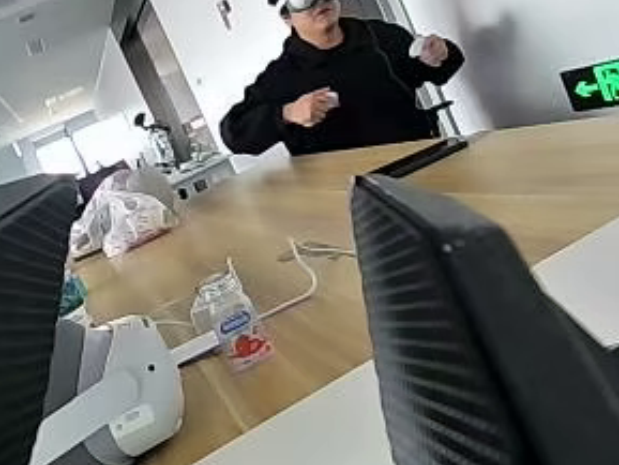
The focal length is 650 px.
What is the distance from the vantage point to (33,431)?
8.1cm

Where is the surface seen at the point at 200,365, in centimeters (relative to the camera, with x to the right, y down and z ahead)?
(-12.0, 14.4, 71.6)

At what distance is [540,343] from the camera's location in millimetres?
63

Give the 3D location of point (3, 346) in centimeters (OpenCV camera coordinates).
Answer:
(-3.4, 1.3, 7.1)

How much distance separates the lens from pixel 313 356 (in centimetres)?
62.6

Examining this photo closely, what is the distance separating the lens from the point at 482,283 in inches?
2.65

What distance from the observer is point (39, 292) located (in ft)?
0.27

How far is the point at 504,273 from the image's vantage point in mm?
69

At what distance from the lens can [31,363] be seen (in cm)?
7.9

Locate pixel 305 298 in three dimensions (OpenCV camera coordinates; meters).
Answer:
(-0.007, 0.076, 0.767)

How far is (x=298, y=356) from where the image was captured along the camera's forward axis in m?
0.64

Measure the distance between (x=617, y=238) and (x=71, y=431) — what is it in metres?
0.45

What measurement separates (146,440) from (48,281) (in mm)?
453

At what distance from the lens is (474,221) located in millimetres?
75
